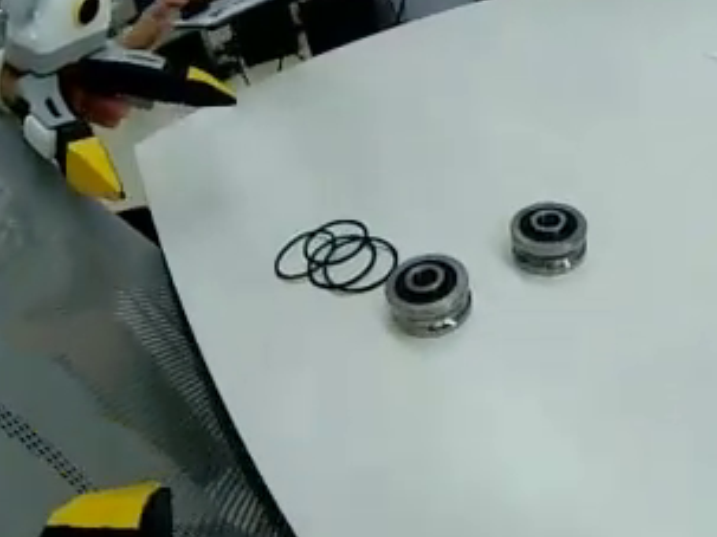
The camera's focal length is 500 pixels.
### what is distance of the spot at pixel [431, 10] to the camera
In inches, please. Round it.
The camera is 87in from the spot at pixel [431, 10].

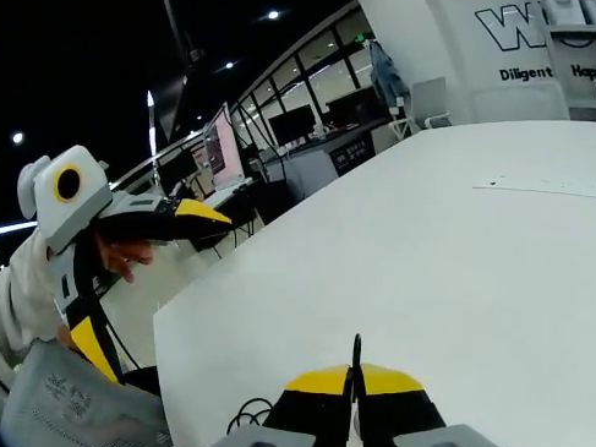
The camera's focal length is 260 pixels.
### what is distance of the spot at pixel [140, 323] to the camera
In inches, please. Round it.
The camera is 98in from the spot at pixel [140, 323].

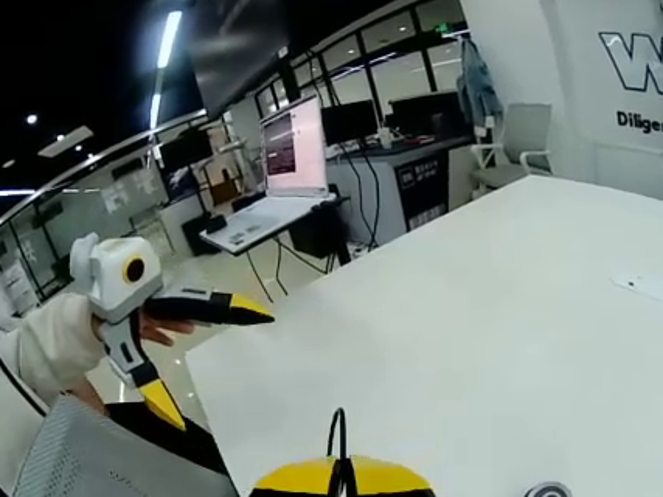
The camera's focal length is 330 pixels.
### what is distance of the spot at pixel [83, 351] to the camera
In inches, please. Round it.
The camera is 10in from the spot at pixel [83, 351].

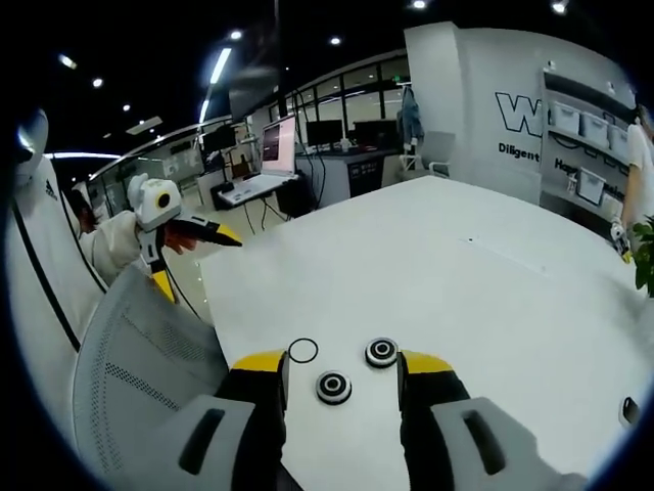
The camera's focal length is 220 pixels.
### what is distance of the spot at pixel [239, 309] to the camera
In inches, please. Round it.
The camera is 14in from the spot at pixel [239, 309].

